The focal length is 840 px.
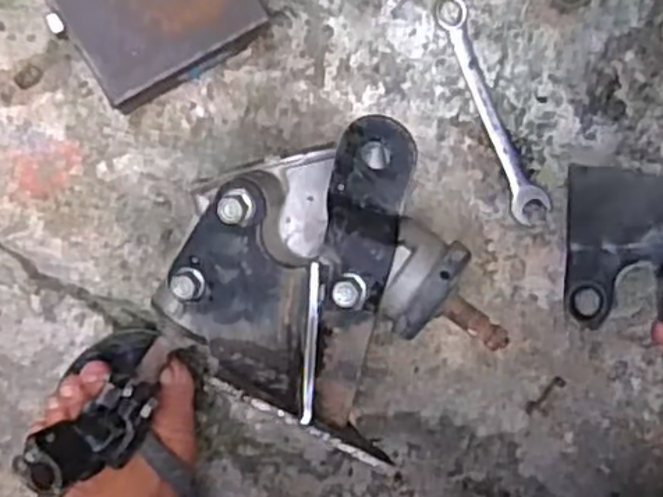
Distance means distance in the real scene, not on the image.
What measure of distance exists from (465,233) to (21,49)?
12.49 inches

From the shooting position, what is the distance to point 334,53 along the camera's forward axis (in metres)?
0.57

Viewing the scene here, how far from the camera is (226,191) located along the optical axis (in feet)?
1.50

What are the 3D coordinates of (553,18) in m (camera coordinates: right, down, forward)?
(0.158, -0.163, 0.582)

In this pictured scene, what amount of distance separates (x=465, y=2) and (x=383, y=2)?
0.06 m

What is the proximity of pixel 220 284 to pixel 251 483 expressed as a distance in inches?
7.67

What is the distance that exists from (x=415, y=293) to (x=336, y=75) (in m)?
0.18

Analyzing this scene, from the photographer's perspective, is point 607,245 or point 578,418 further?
point 578,418

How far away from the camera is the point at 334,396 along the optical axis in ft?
1.55

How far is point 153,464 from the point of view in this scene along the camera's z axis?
554 mm

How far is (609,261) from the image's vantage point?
444 mm

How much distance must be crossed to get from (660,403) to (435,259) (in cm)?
22.8

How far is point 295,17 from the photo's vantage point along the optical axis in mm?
572

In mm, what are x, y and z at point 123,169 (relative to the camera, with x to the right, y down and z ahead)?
(-135, -52, 563)

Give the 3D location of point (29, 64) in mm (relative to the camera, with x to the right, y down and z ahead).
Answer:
(-194, -120, 563)

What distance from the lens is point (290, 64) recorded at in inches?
22.60

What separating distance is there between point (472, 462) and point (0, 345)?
34.2cm

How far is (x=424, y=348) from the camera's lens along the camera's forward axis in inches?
23.02

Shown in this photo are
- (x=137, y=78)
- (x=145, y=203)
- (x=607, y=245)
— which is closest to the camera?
(x=607, y=245)

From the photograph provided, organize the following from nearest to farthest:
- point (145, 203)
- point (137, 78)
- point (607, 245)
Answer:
point (607, 245)
point (137, 78)
point (145, 203)

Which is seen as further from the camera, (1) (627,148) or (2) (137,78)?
(1) (627,148)

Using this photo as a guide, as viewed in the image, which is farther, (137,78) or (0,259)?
(0,259)

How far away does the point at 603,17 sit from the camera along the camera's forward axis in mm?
586
